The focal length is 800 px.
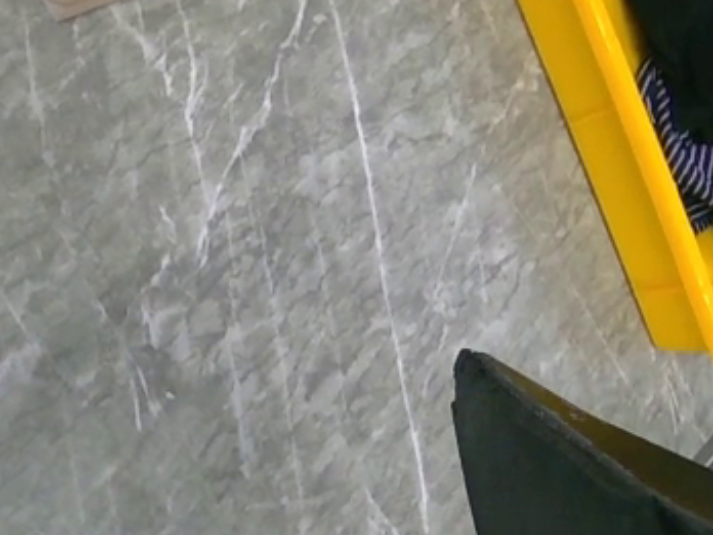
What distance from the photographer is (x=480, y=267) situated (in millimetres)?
510

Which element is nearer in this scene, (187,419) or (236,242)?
(187,419)

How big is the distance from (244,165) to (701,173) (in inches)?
13.58

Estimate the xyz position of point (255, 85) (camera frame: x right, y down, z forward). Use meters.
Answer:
(-0.056, -0.100, 0.436)

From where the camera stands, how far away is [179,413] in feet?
1.274

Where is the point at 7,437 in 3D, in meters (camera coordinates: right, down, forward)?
(-0.156, 0.076, 0.342)

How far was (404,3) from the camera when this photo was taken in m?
0.503

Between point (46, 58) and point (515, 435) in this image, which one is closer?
point (515, 435)

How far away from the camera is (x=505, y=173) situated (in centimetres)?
53.1

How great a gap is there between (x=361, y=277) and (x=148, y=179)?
0.134m

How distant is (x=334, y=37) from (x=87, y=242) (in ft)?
0.638

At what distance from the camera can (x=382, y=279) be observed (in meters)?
0.467

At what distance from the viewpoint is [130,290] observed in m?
0.382

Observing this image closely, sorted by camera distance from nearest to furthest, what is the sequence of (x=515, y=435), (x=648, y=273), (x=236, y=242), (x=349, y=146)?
(x=515, y=435)
(x=236, y=242)
(x=349, y=146)
(x=648, y=273)

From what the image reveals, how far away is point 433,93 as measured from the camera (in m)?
0.506

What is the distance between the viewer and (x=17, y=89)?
363mm

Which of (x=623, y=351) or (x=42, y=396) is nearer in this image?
(x=42, y=396)

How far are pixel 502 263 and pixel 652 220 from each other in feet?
0.338

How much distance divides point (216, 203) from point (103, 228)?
0.062m

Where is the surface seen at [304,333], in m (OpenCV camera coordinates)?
(-0.029, 0.035, 0.434)

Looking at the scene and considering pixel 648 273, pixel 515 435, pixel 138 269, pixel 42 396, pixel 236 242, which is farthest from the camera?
pixel 648 273

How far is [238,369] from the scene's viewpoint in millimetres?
409
